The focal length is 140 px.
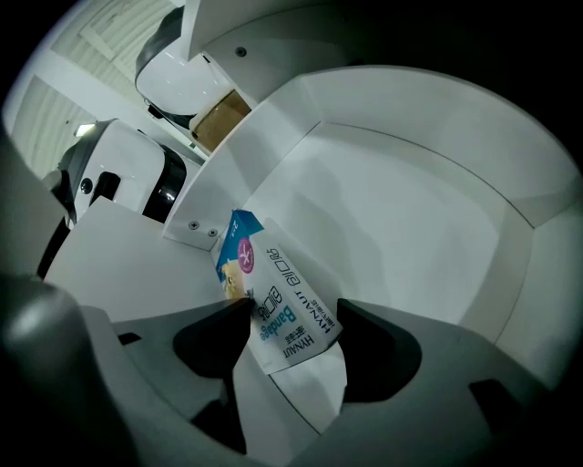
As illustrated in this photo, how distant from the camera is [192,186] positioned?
0.452 ft

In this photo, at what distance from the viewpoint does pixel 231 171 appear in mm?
156

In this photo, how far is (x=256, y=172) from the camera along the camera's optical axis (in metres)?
0.18

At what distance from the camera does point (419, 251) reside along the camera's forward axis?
8.1 centimetres

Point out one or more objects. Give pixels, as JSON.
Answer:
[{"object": "open white drawer", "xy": [437, 183]}, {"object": "blue-and-white bandage packet", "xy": [284, 333]}]

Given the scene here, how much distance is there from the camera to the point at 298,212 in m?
0.14

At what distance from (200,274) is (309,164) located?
7.69 inches

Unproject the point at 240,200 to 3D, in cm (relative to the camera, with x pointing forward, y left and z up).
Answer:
(18.7, 7.4, 5.1)

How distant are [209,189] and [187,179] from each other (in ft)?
1.48

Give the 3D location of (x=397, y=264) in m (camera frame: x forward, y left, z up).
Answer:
(0.088, -0.080, -0.022)

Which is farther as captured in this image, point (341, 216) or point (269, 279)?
point (341, 216)

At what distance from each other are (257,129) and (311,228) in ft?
0.46

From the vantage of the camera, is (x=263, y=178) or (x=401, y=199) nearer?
(x=401, y=199)

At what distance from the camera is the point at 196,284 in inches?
5.44

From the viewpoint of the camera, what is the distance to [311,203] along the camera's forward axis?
0.460ft

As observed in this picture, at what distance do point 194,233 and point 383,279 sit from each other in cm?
22.6

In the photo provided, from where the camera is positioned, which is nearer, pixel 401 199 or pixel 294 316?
pixel 294 316

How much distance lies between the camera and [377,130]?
0.12 m
